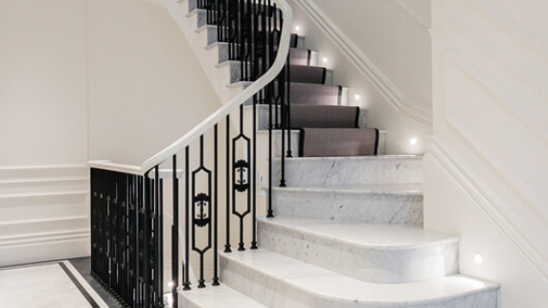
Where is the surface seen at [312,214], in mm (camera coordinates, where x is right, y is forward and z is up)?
(259, 3504, -382)

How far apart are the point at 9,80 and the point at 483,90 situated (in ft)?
16.2

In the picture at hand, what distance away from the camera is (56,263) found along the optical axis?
5.92 metres

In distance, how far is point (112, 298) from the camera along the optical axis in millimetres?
4589

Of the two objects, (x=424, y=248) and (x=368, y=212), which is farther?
(x=368, y=212)

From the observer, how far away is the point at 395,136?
14.3 feet

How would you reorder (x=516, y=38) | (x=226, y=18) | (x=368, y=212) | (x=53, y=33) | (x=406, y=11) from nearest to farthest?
(x=516, y=38) < (x=368, y=212) < (x=406, y=11) < (x=226, y=18) < (x=53, y=33)

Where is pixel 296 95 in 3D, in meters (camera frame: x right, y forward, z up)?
(0.21, 4.69, 0.50)

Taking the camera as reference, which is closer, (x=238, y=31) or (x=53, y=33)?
(x=238, y=31)

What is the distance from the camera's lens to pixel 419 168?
371cm

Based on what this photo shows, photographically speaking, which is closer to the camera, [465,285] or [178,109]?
[465,285]

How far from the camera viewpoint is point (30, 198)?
5.96 m

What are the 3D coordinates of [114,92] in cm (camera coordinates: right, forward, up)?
(-169, 634, 68)

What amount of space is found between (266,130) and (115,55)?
310cm

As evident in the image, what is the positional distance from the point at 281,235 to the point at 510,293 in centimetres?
141

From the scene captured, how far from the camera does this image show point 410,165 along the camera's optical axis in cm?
373

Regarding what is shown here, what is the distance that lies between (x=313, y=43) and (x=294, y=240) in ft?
9.27

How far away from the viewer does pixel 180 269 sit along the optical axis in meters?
6.54

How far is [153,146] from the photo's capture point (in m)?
6.52

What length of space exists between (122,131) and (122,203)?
2.10 m

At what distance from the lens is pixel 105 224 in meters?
4.98

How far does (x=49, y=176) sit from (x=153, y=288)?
302 cm

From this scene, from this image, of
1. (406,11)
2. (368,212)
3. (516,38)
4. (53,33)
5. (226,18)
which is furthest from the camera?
(53,33)
